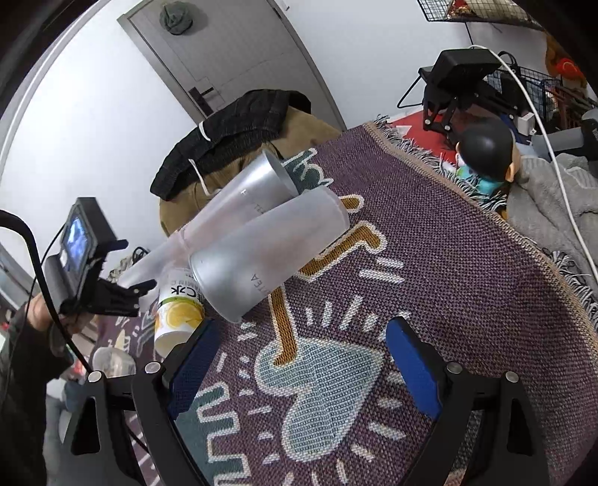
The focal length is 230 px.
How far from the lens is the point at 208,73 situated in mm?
1024

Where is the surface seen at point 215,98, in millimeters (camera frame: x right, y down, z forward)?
(-564, -1026, 1159)

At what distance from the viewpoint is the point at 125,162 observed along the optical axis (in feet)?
3.894

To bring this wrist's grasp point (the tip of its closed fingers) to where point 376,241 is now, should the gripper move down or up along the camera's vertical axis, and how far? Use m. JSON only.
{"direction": "up", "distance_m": 0.052}

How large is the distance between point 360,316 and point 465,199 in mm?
157

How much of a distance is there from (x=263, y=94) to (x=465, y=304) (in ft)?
1.811

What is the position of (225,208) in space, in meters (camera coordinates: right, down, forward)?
(-0.112, -0.071, 0.316)

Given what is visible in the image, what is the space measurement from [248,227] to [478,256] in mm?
209

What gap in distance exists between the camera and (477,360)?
0.366 ft

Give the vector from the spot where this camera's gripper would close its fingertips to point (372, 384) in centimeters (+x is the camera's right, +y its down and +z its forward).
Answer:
(4.9, 5.5, 1.4)

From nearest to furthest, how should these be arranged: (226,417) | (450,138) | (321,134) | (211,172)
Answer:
1. (226,417)
2. (450,138)
3. (321,134)
4. (211,172)

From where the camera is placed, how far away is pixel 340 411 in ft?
0.458

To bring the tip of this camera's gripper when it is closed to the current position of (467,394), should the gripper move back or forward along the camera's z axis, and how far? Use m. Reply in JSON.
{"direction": "back", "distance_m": 0.077}

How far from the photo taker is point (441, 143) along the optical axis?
25.8cm

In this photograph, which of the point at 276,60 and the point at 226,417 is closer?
the point at 226,417

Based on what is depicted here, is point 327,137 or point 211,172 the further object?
point 211,172

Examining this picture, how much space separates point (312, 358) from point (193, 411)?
153 mm

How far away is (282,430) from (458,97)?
435 mm

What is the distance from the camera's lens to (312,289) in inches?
8.71

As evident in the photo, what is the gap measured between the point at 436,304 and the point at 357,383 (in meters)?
0.084

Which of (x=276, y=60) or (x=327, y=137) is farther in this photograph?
(x=276, y=60)

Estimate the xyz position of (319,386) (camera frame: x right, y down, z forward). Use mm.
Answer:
(13, 101, 160)

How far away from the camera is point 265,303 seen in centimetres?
23.9

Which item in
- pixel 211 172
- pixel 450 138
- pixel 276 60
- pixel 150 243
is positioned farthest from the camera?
pixel 150 243

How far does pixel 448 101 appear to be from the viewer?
8.52 inches

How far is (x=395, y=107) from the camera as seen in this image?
0.812 m

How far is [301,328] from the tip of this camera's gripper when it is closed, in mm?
77
